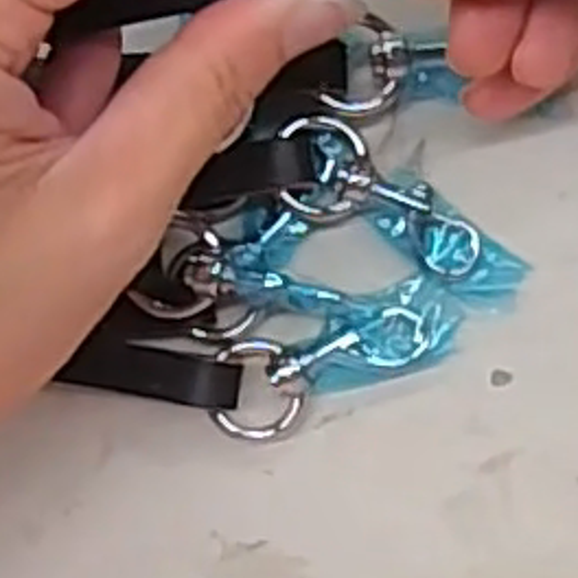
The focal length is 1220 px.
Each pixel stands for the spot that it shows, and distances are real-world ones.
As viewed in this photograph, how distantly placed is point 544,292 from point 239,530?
0.09 meters

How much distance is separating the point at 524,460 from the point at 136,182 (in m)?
0.11

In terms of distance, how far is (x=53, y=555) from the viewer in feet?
0.94

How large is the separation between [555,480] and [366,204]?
75 mm

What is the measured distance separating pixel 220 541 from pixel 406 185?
0.301 ft

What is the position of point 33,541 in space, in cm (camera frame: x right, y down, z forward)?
(-5.9, 5.9, 28.6)

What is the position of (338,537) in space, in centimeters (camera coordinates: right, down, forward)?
(1.1, 5.6, 27.5)

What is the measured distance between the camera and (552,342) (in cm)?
27.0

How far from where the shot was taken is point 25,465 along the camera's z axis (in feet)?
0.94

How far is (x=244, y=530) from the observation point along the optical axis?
27.9 centimetres

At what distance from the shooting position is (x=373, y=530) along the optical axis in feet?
0.90

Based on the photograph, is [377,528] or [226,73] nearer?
[226,73]

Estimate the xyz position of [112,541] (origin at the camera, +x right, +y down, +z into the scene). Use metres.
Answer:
(-0.041, 0.059, 0.284)

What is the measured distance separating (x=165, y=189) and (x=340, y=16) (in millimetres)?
45

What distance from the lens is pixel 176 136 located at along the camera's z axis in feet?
0.70

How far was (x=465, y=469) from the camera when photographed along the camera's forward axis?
0.27m

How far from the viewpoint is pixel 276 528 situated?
0.28 meters

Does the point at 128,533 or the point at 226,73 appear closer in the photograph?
the point at 226,73

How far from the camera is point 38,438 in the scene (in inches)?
11.24

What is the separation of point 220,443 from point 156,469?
0.02 meters

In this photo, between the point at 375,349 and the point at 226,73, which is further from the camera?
the point at 375,349
